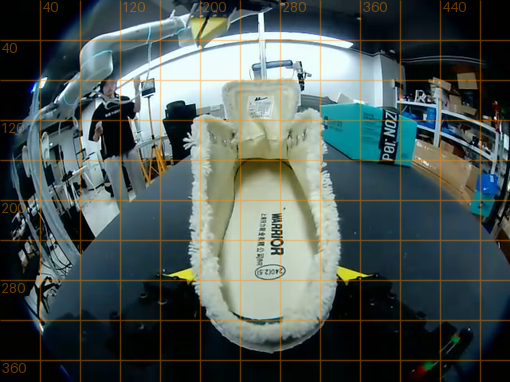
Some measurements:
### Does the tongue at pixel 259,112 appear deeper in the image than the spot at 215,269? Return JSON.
{"answer": true}

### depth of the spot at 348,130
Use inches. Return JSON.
{"answer_in": 14.2}

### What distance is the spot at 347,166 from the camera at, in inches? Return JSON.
{"answer_in": 12.8}

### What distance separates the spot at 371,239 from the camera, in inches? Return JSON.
{"answer_in": 5.5}

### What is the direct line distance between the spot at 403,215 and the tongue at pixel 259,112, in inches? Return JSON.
{"answer_in": 8.7}

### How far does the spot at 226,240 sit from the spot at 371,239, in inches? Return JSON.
{"answer_in": 5.4}

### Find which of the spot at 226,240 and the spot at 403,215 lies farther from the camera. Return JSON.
{"answer": "spot at 403,215"}

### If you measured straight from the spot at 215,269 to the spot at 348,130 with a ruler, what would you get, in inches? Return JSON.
{"answer_in": 17.1}

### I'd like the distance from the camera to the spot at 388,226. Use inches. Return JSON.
{"answer_in": 6.0}

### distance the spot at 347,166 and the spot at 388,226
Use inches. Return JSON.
{"answer_in": 8.1}

